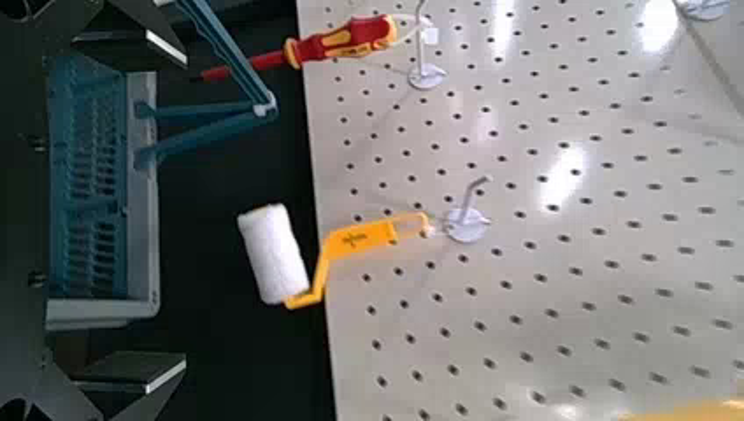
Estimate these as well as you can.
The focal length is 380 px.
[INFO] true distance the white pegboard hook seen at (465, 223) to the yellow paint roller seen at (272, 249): 168 mm
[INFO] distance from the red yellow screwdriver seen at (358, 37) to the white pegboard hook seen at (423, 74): 99 mm
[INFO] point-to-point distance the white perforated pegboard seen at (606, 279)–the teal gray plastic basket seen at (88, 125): 445 mm
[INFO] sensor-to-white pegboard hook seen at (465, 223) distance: 338 mm
